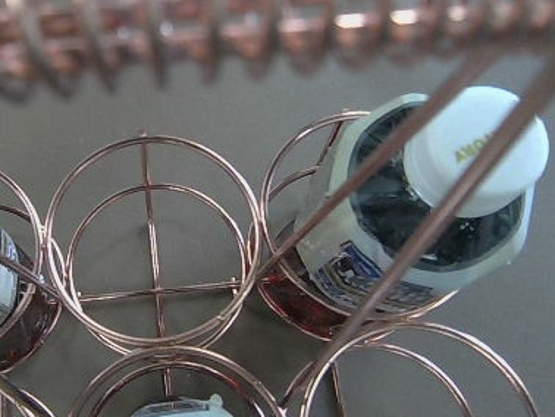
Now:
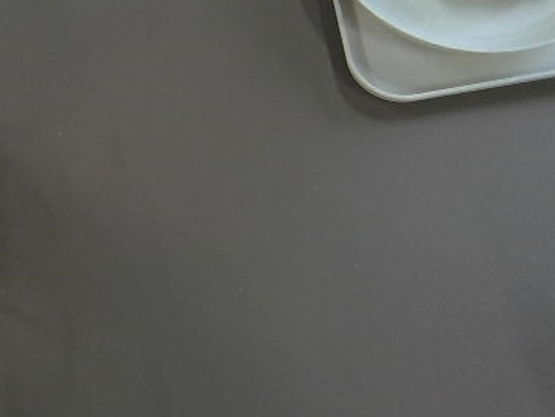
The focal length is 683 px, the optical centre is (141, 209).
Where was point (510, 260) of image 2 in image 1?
out of view
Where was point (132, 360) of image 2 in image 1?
out of view
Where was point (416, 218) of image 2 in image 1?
out of view
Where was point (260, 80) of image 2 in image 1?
out of view
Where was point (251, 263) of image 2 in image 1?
out of view
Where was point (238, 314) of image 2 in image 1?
out of view
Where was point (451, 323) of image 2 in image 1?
out of view
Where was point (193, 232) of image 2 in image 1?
out of view
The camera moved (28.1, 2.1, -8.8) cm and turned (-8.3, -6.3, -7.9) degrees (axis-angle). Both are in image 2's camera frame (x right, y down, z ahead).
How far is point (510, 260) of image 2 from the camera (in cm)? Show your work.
Same point in image 1: out of view, so can't triangulate
Estimated depth: about 40.3 cm
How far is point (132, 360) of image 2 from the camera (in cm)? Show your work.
Same point in image 1: out of view, so can't triangulate
Estimated depth: about 41.7 cm
